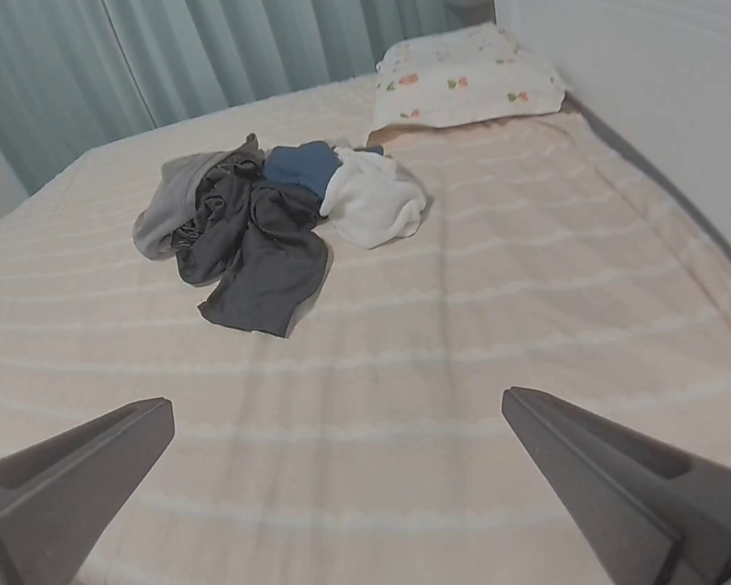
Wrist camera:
Input: Farther one, the surface at <609, 194> or the surface at <511, 377>? Reply in plain English.
Output: The surface at <609, 194>, by depth.
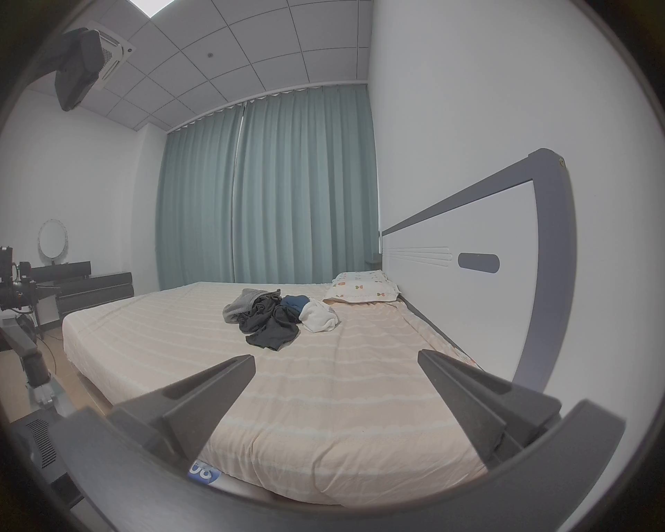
Input: Farther one, the surface at <201, 235> or the surface at <434, 216>? Reply in plain English.
Output: The surface at <201, 235>, by depth.
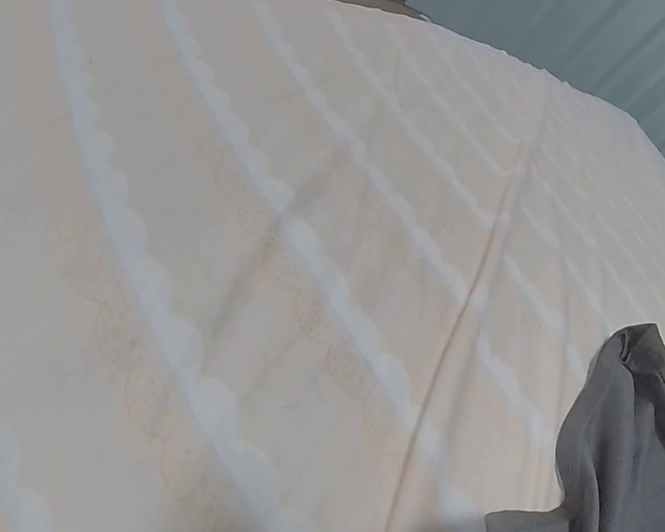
Input: Farther one, the surface at <431, 269> or the surface at <263, 492>? Reply in plain English.
Output: The surface at <431, 269>, by depth.
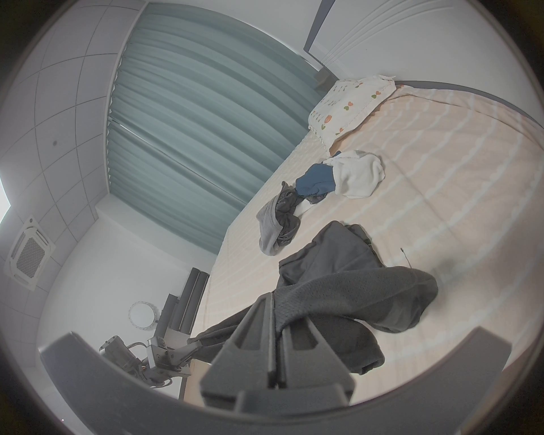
Input: Farther one, the surface at <253, 249> or the surface at <239, 107>? Reply in plain English.
Output: The surface at <239, 107>, by depth.
